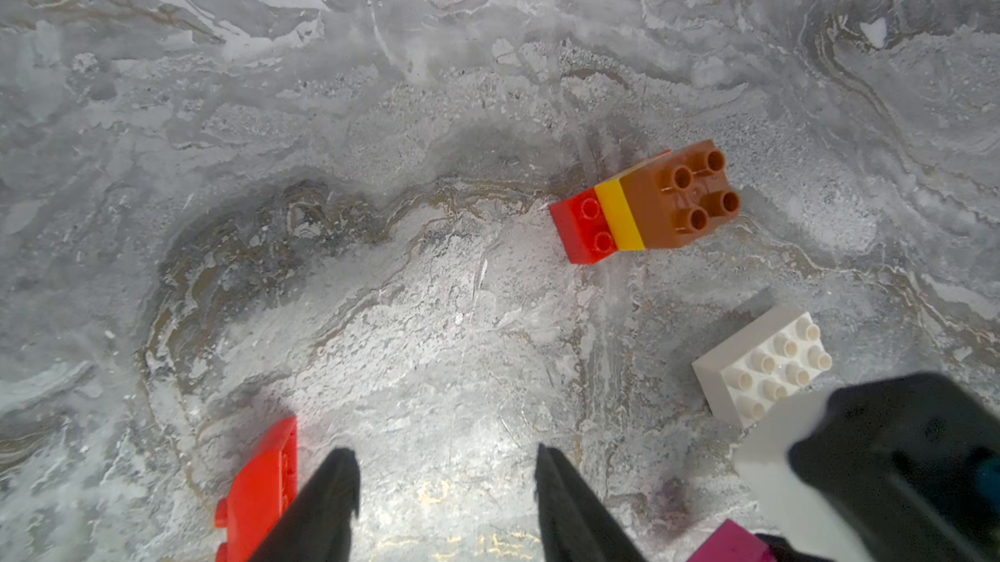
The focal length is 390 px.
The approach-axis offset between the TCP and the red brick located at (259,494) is 1.1 inches.
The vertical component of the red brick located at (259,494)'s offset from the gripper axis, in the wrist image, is 2.0 inches down.
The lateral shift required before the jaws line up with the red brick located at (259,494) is 2.7 inches left.
